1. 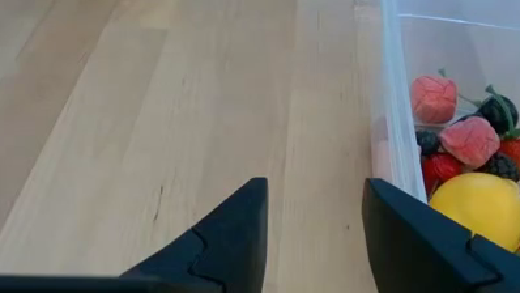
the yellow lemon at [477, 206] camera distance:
22.0 centimeters
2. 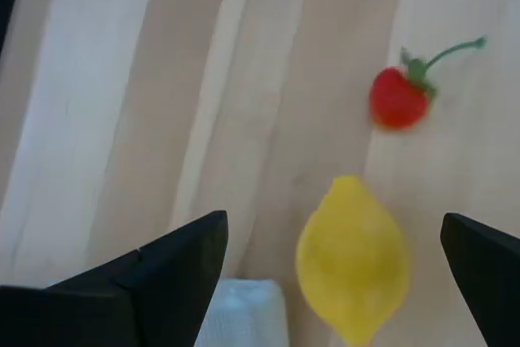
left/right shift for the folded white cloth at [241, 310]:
3.8 centimeters to the left
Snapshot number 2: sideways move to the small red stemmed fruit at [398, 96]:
3.1 centimeters to the right
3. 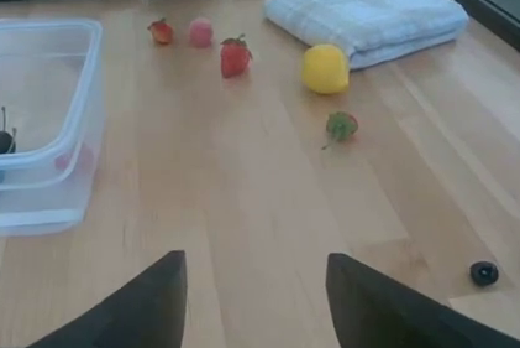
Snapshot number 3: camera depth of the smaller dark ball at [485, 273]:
24.3 centimeters
